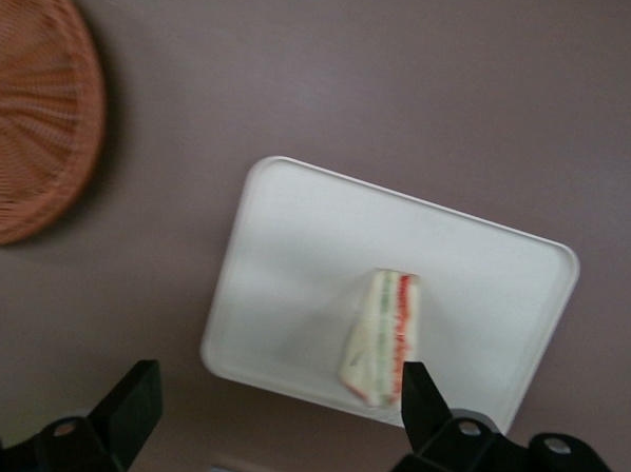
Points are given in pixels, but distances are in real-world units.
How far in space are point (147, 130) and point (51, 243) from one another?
17.0 cm

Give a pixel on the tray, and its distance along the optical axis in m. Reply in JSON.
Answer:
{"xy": [291, 240], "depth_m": 0.449}

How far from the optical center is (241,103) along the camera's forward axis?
0.422 meters

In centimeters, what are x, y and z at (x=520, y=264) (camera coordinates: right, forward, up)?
(22.8, 45.3, -3.2)

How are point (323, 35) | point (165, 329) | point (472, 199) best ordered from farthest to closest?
point (165, 329), point (472, 199), point (323, 35)

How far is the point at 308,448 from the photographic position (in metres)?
0.503

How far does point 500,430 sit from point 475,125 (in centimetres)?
36.3

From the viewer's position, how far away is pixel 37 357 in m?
0.481

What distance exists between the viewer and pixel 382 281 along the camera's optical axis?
444mm

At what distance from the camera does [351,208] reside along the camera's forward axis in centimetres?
44.2

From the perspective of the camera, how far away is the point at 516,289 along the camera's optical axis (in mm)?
459

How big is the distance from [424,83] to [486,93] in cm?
6.5

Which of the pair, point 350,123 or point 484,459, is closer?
point 484,459

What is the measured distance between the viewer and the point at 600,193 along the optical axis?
1.430 feet

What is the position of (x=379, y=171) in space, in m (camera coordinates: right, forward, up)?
(0.067, 0.434, 0.069)

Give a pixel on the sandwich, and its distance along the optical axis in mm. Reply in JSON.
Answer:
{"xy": [384, 335], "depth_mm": 410}

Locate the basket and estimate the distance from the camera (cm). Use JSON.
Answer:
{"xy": [27, 103], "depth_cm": 41.0}

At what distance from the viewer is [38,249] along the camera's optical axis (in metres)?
0.453

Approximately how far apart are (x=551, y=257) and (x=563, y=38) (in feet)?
0.742

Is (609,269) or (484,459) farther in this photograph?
(609,269)
